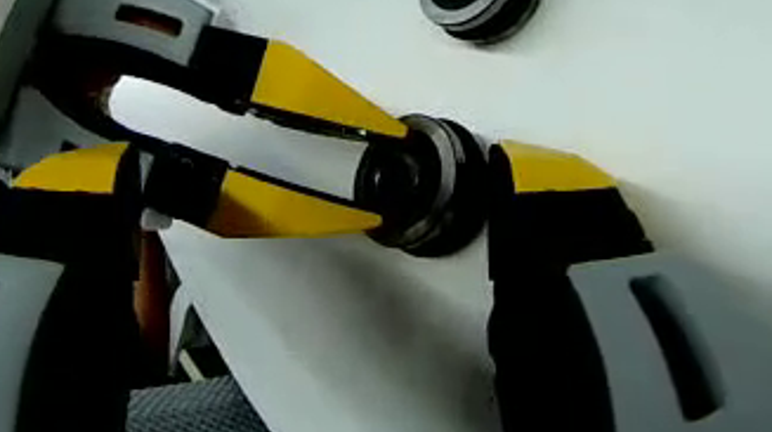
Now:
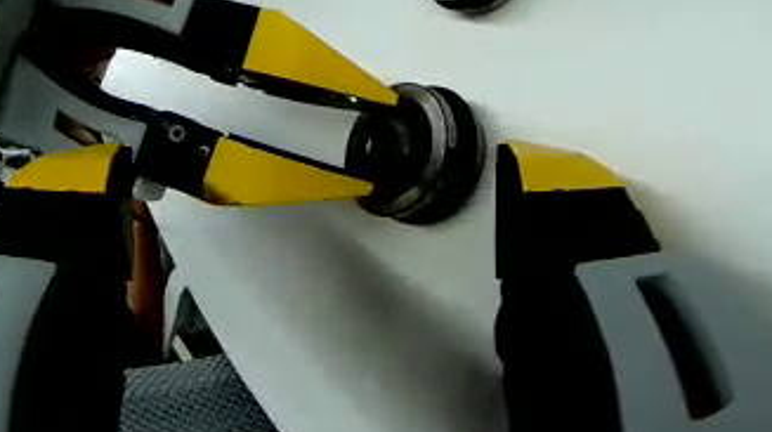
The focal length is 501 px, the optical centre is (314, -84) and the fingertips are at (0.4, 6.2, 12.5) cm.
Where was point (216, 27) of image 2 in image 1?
[223, 59]
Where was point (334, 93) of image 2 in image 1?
[342, 125]
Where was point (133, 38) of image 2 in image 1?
[139, 66]
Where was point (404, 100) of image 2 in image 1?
[413, 132]
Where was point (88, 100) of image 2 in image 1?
[94, 130]
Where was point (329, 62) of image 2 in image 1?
[337, 94]
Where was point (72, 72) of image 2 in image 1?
[77, 98]
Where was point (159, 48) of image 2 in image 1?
[166, 76]
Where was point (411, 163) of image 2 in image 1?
[420, 195]
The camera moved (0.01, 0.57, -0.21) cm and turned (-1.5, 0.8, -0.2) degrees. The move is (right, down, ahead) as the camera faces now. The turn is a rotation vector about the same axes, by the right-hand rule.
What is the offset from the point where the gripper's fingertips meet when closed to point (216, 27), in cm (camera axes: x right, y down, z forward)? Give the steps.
Match in image 1: (223, 59)
Lens distortion: too large to triangulate
Depth ≈ 14.6 cm
Right of the camera = (x - centre x) · depth / focal length = (216 - 314) · 14.6 / 501 = -2.9 cm
Down from the camera = (y - centre y) · depth / focal length = (27 - (-84)) · 14.6 / 501 = 3.2 cm
Offset = (right, down, depth) - fingertips = (-2.9, 3.2, 14.6) - (0.4, 6.2, 12.5) = (-3.3, -3.0, 2.1) cm
Between the fingers? no
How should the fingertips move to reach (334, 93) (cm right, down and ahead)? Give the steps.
Match in image 1: (342, 125)
Lens distortion: too large to triangulate
Depth ≈ 13.5 cm
Right of the camera ≈ 0.6 cm
Down from the camera ≈ 5.0 cm
Offset = (right, down, depth) - fingertips = (0.6, 5.0, 13.5) - (0.4, 6.2, 12.5) = (0.2, -1.2, 1.0) cm
Between the fingers? maybe
